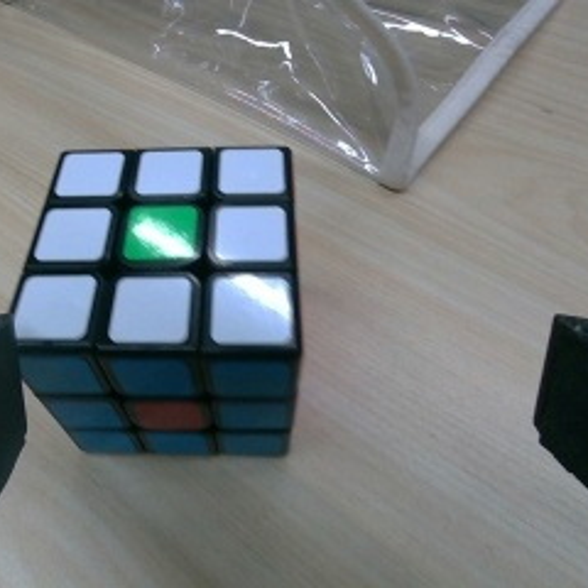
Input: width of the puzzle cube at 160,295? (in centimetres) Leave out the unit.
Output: 5.4
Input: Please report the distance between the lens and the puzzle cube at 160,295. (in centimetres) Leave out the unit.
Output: 10.2
